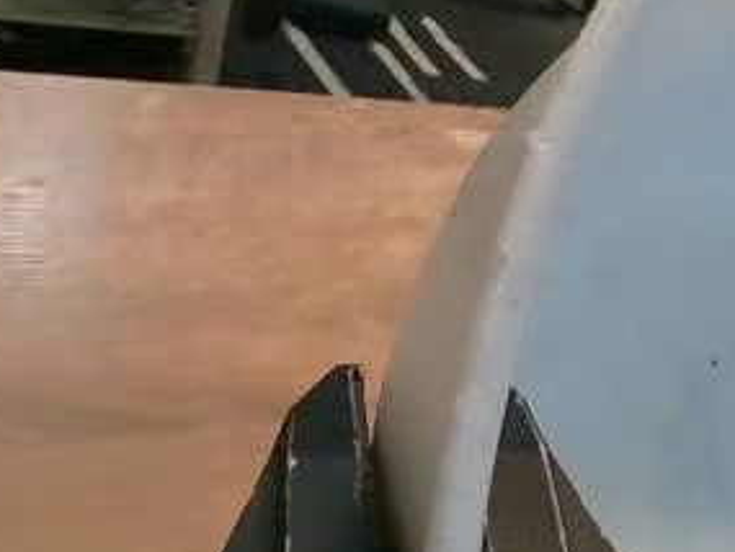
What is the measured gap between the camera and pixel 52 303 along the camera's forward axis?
1.180 feet

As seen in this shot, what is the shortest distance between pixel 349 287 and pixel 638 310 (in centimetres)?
30.5

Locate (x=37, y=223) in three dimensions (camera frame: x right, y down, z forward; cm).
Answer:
(-12.5, -2.0, 39.2)

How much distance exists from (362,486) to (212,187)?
38.1 cm

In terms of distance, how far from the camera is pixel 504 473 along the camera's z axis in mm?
76

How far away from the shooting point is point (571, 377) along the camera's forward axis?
0.114 metres

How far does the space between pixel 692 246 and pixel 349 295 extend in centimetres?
29.9

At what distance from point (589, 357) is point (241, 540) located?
0.051 metres

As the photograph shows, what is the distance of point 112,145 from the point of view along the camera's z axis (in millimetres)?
450

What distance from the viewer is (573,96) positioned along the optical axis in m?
0.071

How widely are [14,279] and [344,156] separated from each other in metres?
0.195

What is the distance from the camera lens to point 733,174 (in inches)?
4.89

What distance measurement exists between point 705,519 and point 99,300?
27.6cm

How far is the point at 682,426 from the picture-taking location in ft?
0.410

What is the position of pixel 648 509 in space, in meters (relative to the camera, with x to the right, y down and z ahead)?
(0.032, 0.026, 0.123)

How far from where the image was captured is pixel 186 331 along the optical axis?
0.371m

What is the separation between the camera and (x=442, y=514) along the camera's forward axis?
0.069m

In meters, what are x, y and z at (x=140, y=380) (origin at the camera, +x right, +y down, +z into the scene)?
(-0.075, 0.034, 0.343)
